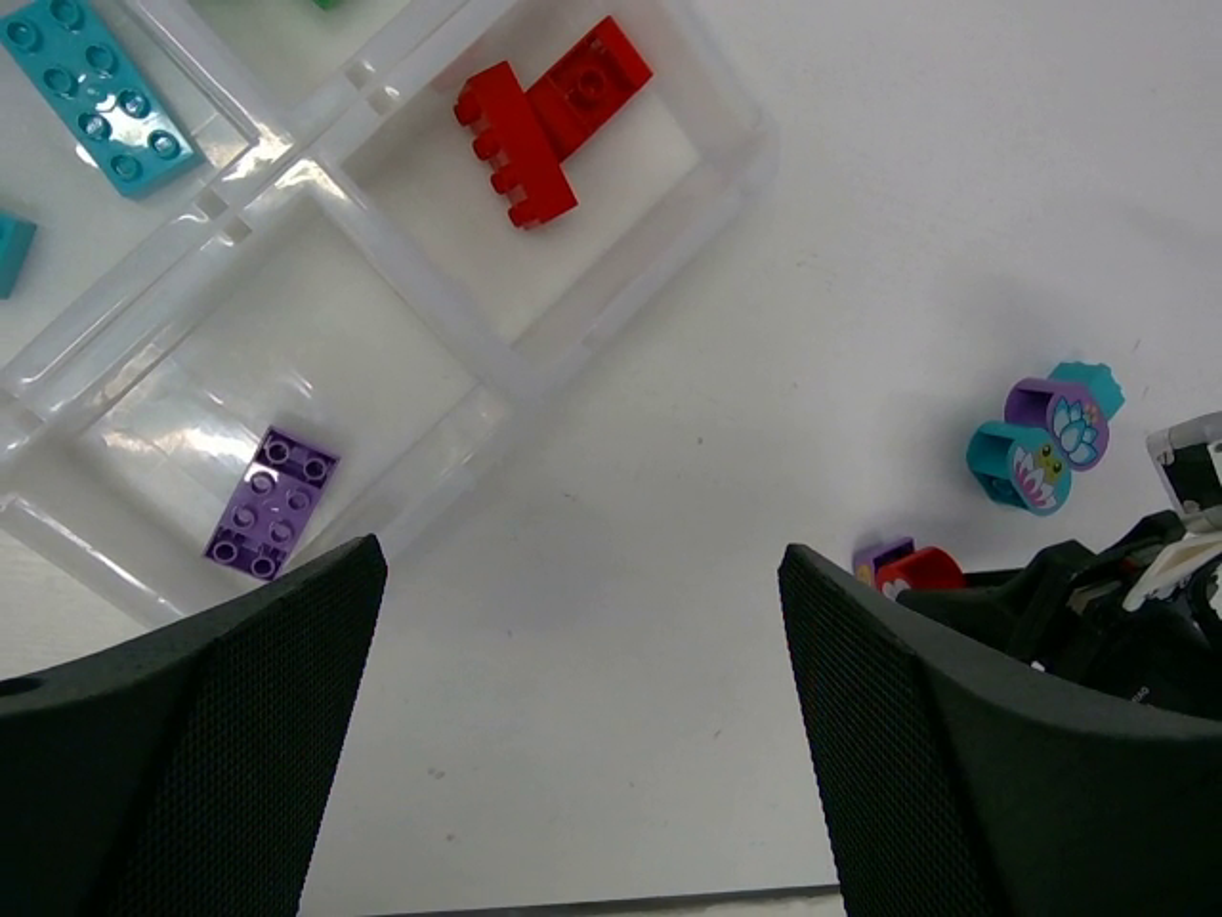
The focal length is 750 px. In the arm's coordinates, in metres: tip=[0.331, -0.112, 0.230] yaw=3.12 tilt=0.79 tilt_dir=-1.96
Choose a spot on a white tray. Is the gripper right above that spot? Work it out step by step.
White tray: pixel (506, 392)
Going straight down, the gripper lands at: (464, 451)
Error right in the picture ≈ 0.016 m
Error up in the picture ≈ 0.022 m
Picture right, in the arm's axes = (cos(yaw), sin(yaw)) = (cos(3.12), sin(3.12)) = (-1.000, 0.022)
Picture up, in the arm's axes = (-sin(yaw), cos(yaw)) = (-0.022, -1.000)
Move = error right × picture right + error up × picture up = 0.016 × (-1.000, 0.022) + 0.022 × (-0.022, -1.000) = (-0.016, -0.022) m
New position = tip + move = (0.331, -0.112) + (-0.016, -0.022) = (0.315, -0.134) m
Length of the move = √((-0.016)² + (-0.022)²) = 0.027 m
Lined up (within 0.02 m)? 0.027 ≥ 0.02, so no
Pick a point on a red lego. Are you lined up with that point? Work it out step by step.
Red lego: pixel (554, 119)
Going straight down, the gripper lands at: (464, 451)
Error right in the picture ≈ 0.048 m
Error up in the picture ≈ 0.136 m
Picture right, in the arm's axes = (cos(yaw), sin(yaw)) = (cos(3.12), sin(3.12)) = (-1.000, 0.022)
Picture up, in the arm's axes = (-sin(yaw), cos(yaw)) = (-0.022, -1.000)
Move = error right × picture right + error up × picture up = 0.048 × (-1.000, 0.022) + 0.136 × (-0.022, -1.000) = (-0.051, -0.135) m
New position = tip + move = (0.331, -0.112) + (-0.051, -0.135) = (0.280, -0.247) m
Length of the move = √((-0.051)² + (-0.135)²) = 0.144 m
Lined up (within 0.02 m)? 0.144 ≥ 0.02, so no
